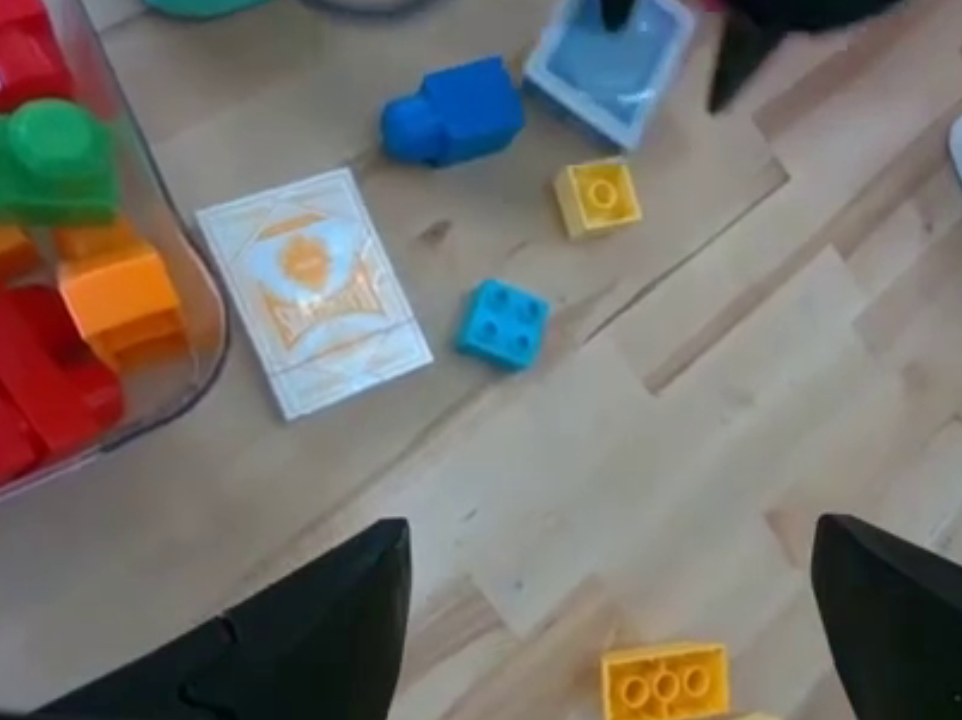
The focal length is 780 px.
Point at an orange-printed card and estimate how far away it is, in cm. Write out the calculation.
Pixel: (326, 309)
Opposite edges: (270, 189), (361, 392)
Size in pixels = √((361 − 270)² + (392 − 189)²) = 222 px
Physical size ≈ 9.1 cm
Depth = focal length × physical size ÷ size in pixels = 780 × 9.1 ÷ 222 = 32.0 cm
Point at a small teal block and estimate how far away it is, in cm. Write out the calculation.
Pixel: (501, 333)
Opposite edges: (467, 312), (541, 339)
Size in pixels = √((541 − 467)² + (339 − 312)²) = 79 px
Physical size ≈ 3.5 cm
Depth = focal length × physical size ÷ size in pixels = 780 × 3.5 ÷ 79 = 34.6 cm
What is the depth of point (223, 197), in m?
0.33
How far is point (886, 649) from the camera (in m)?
0.09
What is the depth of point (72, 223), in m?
0.27
